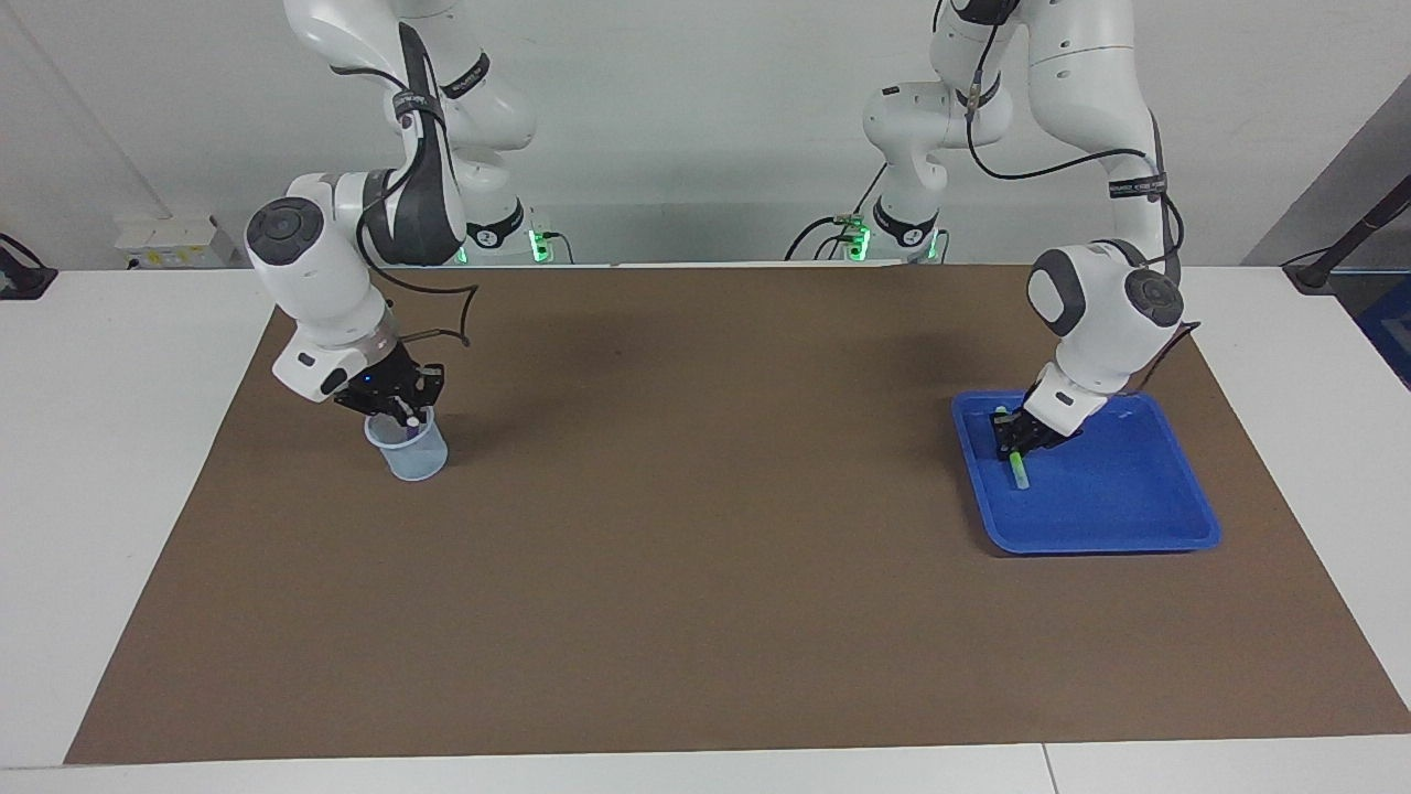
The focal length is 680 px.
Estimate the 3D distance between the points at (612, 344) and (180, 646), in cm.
70.1
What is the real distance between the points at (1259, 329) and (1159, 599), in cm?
61.3
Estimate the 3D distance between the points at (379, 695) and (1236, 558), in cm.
114.0
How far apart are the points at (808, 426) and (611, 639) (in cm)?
42.7
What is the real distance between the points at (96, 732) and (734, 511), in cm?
80.2
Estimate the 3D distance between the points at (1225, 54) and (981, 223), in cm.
65.2
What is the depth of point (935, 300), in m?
1.201
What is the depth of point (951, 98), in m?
1.108
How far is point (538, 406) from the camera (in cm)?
105.9
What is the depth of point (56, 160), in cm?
169.8
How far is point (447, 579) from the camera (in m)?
0.899
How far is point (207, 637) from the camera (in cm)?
84.7
